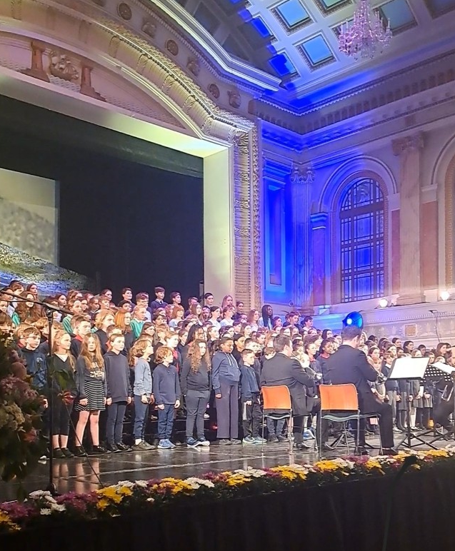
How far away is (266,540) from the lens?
4.33 m

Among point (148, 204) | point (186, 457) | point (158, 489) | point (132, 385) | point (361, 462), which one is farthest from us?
point (148, 204)

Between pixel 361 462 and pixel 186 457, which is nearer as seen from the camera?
pixel 361 462

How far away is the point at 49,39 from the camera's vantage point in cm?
1193

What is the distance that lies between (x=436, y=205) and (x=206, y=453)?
33.1 ft

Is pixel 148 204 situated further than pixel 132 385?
Yes

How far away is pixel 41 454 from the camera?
273 centimetres

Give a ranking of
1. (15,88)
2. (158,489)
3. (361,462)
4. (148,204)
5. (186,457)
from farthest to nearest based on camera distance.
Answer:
(148,204)
(15,88)
(186,457)
(361,462)
(158,489)

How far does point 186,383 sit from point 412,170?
30.7ft

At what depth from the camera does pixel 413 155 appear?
16.2m

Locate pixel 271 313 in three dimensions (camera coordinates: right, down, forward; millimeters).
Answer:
(876, 756, 13844)

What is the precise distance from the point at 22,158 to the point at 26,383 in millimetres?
11530

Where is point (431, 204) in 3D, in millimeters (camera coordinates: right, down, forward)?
(4680, -1628, 16017)

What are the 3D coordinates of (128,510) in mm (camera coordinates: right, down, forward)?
(-538, 1276, 3798)

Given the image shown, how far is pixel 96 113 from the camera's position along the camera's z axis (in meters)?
13.1

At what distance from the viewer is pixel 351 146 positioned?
1747cm

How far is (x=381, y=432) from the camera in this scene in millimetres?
7643

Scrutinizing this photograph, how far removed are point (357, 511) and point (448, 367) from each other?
431 centimetres

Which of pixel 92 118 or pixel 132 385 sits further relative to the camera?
pixel 92 118

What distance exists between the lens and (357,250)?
58.1 ft

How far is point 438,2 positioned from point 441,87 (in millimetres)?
1782

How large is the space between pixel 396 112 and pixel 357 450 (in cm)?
1072

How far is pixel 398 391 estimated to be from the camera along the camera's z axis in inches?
439
